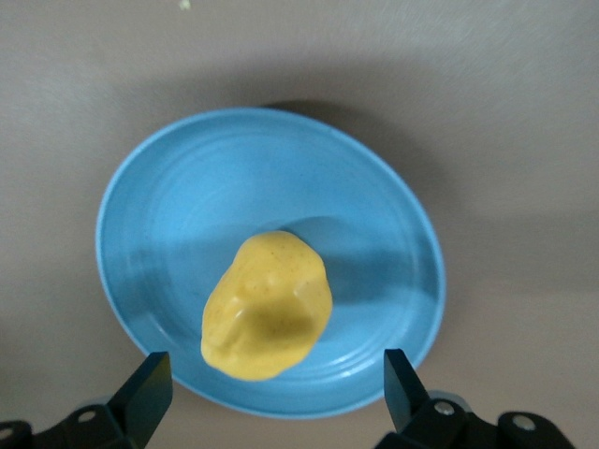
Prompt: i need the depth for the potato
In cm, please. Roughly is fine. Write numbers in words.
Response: Nineteen centimetres

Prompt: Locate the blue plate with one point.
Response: (168, 215)

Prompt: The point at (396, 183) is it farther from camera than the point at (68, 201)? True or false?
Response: False

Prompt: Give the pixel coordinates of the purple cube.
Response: Purple cube not found

